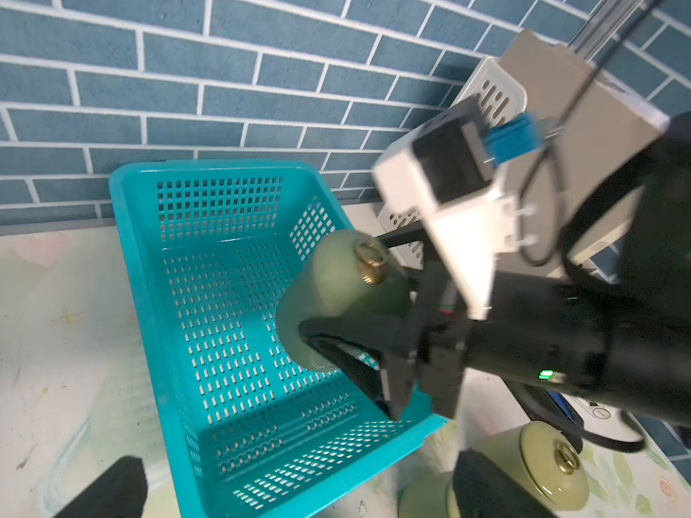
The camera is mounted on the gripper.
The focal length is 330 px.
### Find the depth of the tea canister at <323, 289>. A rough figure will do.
20 cm

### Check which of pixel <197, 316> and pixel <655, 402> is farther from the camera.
pixel <197, 316>

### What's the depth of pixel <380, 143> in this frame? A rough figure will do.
59 cm

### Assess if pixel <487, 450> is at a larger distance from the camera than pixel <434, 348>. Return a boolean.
true

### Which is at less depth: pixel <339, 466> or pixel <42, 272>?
pixel <339, 466>

